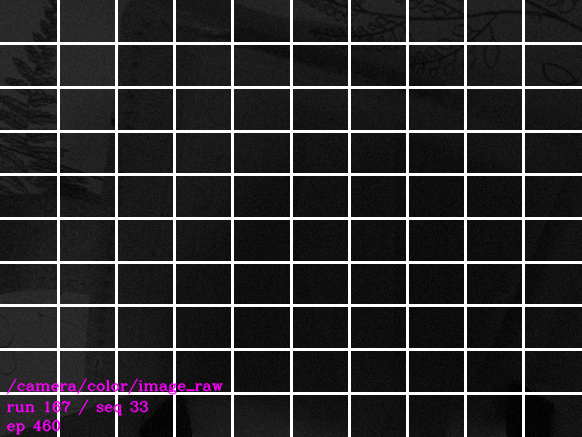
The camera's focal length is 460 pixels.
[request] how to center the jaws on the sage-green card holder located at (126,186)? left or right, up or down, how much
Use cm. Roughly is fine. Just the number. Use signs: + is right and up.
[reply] [-5, +4]
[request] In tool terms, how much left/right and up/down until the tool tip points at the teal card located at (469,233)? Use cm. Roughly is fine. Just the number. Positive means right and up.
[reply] [+2, +4]
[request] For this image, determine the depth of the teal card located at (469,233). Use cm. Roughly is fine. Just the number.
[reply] 8
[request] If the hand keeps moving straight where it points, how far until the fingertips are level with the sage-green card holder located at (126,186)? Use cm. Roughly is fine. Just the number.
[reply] 2
